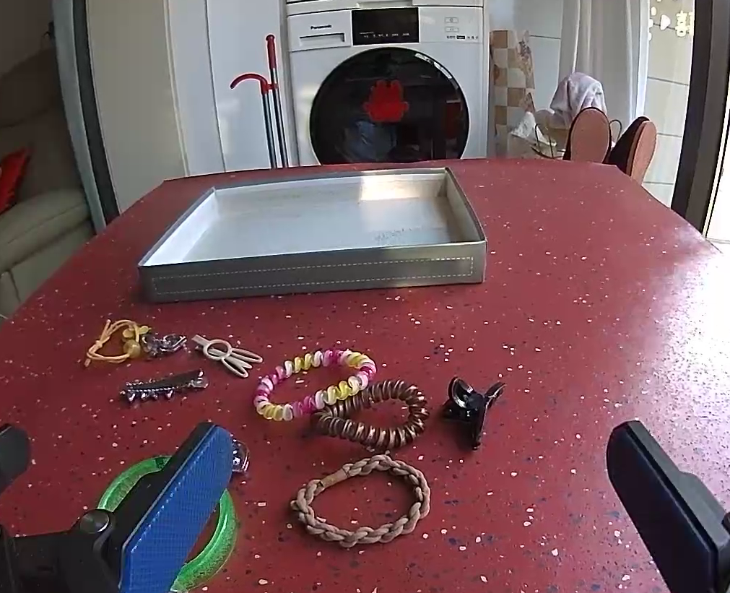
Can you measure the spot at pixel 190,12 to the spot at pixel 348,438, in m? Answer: 1.31 m
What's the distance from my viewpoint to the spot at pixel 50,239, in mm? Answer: 998 mm
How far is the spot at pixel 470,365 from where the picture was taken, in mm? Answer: 265 mm
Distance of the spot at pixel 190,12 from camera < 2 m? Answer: Yes
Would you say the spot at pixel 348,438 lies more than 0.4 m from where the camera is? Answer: No
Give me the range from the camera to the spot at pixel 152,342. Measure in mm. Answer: 296 mm
